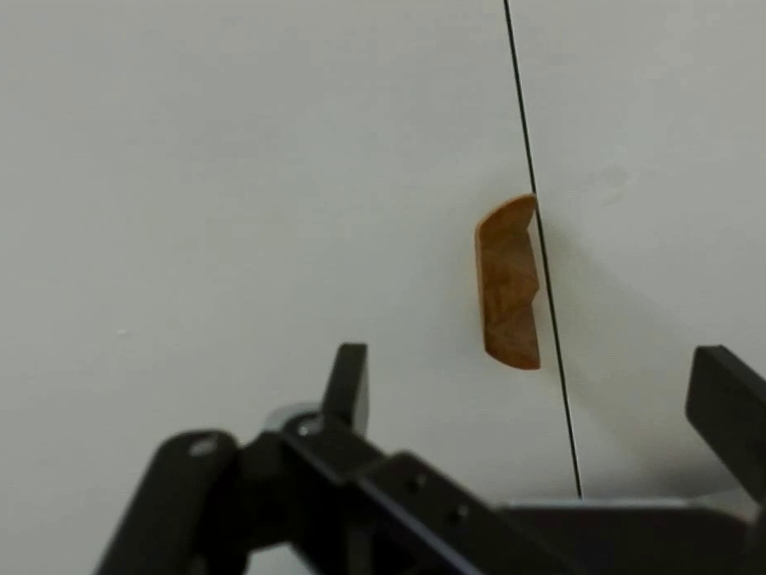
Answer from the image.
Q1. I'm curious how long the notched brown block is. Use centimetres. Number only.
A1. 7

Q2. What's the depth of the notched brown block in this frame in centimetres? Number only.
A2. 24

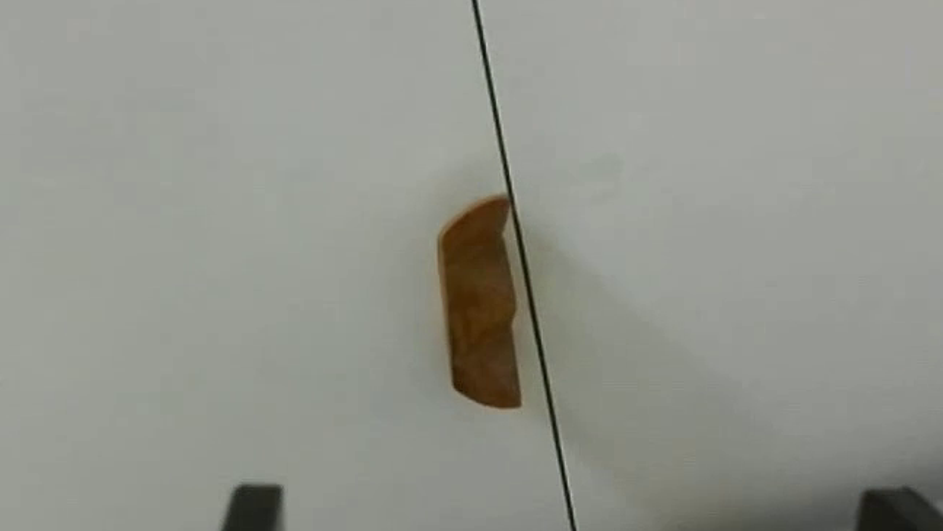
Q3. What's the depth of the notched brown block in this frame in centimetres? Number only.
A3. 35

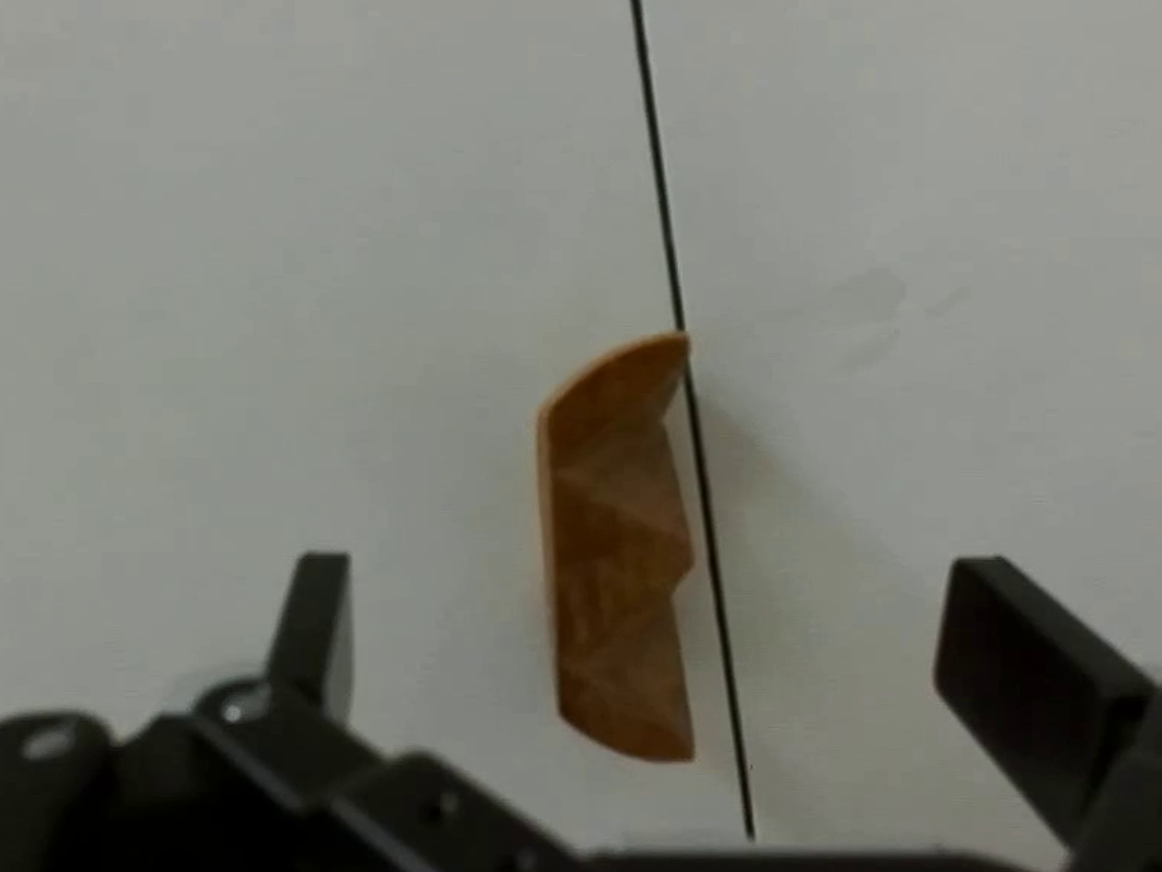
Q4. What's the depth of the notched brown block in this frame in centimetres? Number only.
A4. 18

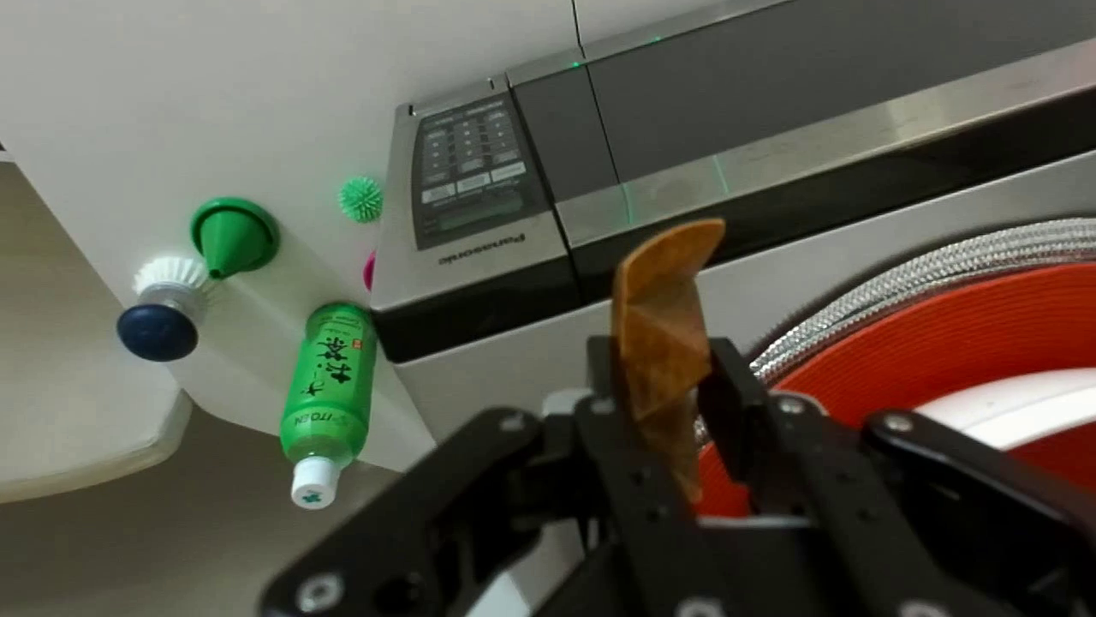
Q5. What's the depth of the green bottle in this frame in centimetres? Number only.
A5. 49

